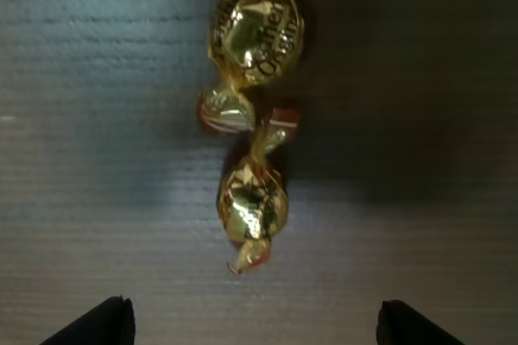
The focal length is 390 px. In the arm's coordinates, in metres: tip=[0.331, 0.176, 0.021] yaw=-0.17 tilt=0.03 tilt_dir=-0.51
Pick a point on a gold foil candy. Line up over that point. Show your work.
Gold foil candy: pixel (253, 202)
Where the gripper would land: (260, 246)
Offset right in the picture ≈ -0.003 m
Offset up in the picture ≈ 0.017 m
Picture right, in the arm's axes = (cos(yaw), sin(yaw)) = (cos(-0.17), sin(-0.17)) = (0.986, -0.169)
Picture up, in the arm's axes = (-sin(yaw), cos(yaw)) = (0.169, 0.986)
Move = offset right * picture right + offset up * picture up = -0.003 * (0.986, -0.169) + 0.017 * (0.169, 0.986) = (0.000, 0.017) m
Target = tip + move = (0.331, 0.176) + (0.000, 0.017) = (0.331, 0.193) m
Distance to move = sqrt(0.000^2 + 0.017^2) = 0.017 m
Lined up to begin with (within 0.02 m)? 0.017 < 0.02, so yes
